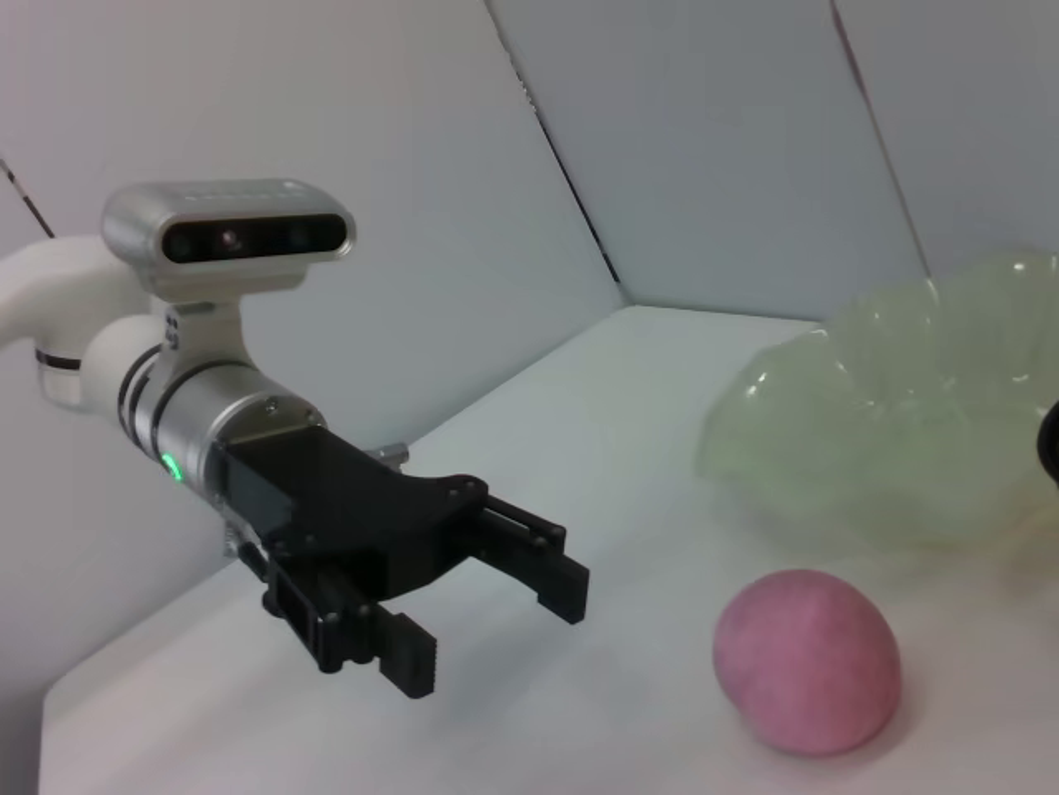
Question: Would the pink peach go between two walls 4 cm apart?
1) No
2) Yes
Answer: 1

Question: How far is the pale green fruit plate from me, looking through this camera?
1) 35 cm
2) 54 cm
Answer: 2

Question: Measure the pale green fruit plate at column 896, row 429 to the pink peach at column 808, row 658, straight line.
1) 159 cm
2) 42 cm
3) 82 cm
4) 22 cm
Answer: 4

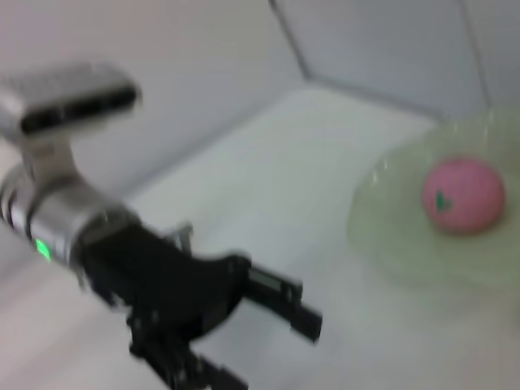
Question: Would the peach go between two walls 4 cm apart?
1) No
2) Yes
Answer: 1

Question: How far is the peach from me, looking through this camera?
1) 29 cm
2) 46 cm
Answer: 2

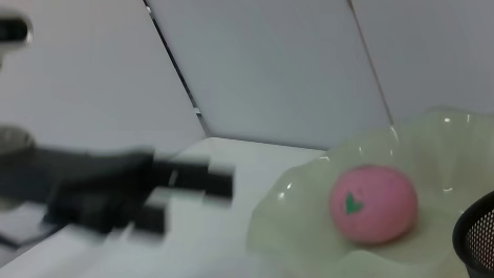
Question: How far is the pink peach from me, looking through this camera?
1) 105 cm
2) 22 cm
3) 10 cm
4) 48 cm
Answer: 4

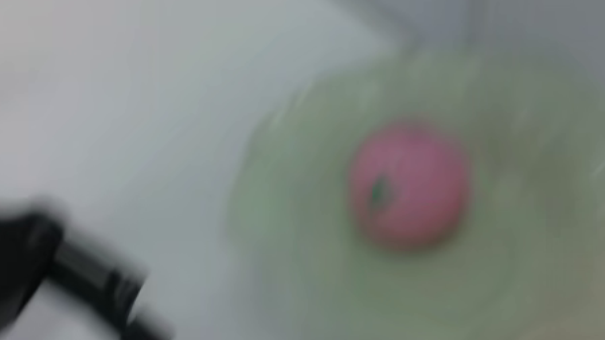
Question: How far is the plate from me, looking through this camera?
1) 28 cm
2) 45 cm
Answer: 2

